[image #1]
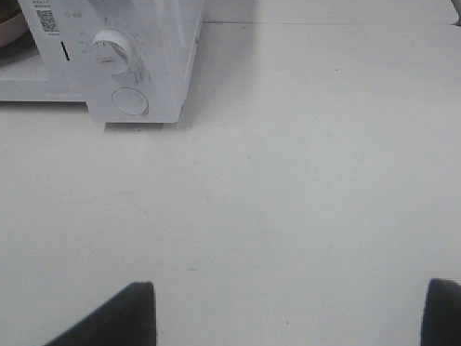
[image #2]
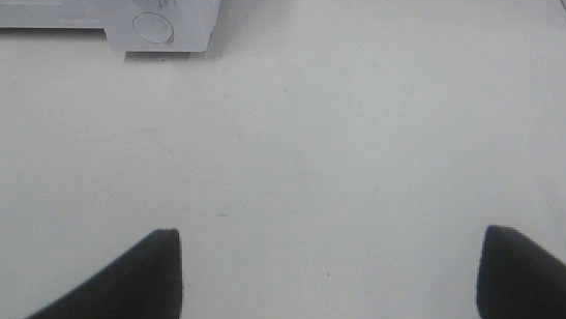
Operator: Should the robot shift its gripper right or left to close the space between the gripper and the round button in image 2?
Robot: left
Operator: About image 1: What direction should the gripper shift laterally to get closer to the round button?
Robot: left
